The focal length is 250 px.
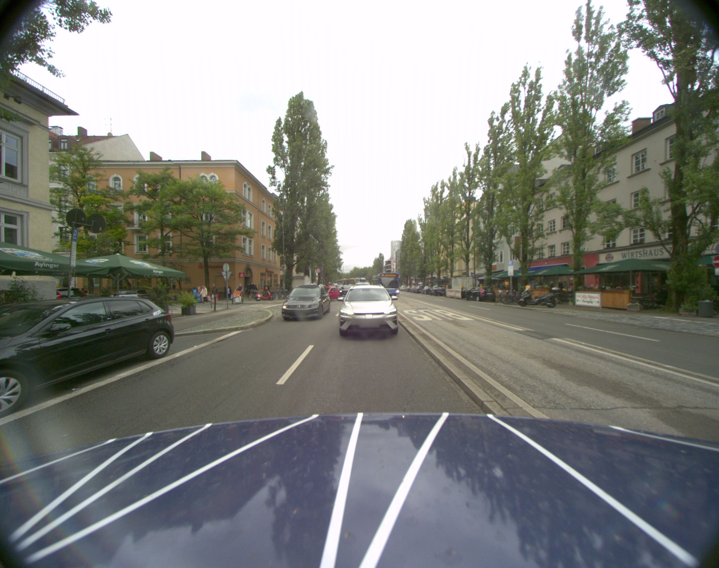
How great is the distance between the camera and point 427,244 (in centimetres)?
6040

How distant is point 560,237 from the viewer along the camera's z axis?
2872 cm

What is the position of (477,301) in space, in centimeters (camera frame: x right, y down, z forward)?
(1126, 136, 2437)

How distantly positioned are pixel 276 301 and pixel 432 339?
21.9 metres

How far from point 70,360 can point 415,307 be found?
598 inches

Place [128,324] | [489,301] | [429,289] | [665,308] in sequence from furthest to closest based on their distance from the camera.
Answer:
[429,289]
[489,301]
[665,308]
[128,324]

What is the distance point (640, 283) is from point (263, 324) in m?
28.6

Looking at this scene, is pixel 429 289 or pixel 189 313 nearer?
pixel 189 313

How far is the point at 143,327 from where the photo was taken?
5.27 meters

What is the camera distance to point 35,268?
7083mm

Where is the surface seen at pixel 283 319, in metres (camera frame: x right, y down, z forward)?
(-3.88, 1.63, 12.63)

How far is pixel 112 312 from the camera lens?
16.3ft

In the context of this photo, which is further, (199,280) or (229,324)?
(199,280)

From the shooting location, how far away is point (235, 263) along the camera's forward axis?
31.4 m

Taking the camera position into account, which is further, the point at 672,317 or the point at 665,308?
the point at 665,308

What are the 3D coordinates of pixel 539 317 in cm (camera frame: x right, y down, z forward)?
(922, 157, 1301)

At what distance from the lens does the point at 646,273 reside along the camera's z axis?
678 inches

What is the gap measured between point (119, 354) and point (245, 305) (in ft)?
56.9

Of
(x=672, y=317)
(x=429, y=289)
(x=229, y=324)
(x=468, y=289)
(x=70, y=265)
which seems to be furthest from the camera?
(x=429, y=289)

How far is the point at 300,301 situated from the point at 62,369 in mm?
7986

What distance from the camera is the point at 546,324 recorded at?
410 inches

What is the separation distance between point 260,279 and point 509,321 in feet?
116

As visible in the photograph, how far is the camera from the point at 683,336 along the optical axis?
8.49m
